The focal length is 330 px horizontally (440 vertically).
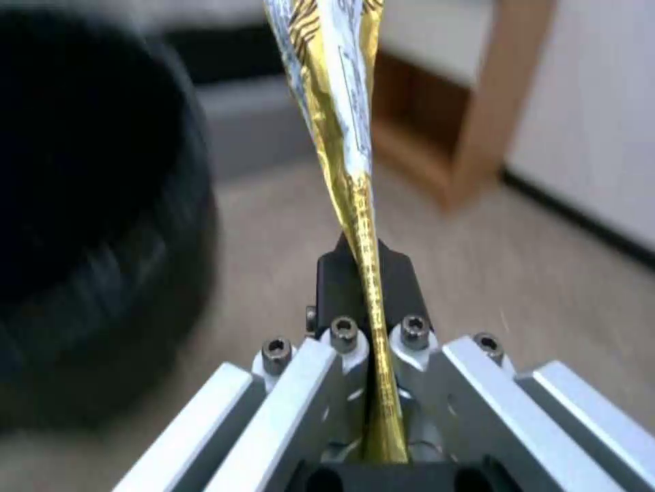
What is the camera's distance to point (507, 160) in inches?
41.61

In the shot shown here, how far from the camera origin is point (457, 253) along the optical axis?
2.350 ft

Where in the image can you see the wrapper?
(341, 102)

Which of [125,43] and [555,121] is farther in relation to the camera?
[555,121]

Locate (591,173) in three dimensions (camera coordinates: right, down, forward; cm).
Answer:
(73.1, -15.0, 90.8)

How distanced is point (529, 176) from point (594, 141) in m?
0.177

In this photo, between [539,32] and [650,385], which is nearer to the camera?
[650,385]

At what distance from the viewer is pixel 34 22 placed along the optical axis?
30.9 cm

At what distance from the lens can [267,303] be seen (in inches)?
21.86

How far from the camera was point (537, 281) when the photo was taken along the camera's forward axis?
67.3 cm

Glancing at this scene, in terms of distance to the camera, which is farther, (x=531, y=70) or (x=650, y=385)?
(x=531, y=70)

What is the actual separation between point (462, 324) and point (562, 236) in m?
0.404

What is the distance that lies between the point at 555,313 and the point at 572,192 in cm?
48.5

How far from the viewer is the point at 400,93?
110.8cm

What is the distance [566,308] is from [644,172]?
45.4cm

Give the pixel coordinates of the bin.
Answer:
(89, 206)

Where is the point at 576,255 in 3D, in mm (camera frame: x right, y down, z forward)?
(561, 17, 740)

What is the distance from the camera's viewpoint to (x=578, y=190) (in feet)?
3.083

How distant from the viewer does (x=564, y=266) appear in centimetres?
71.1
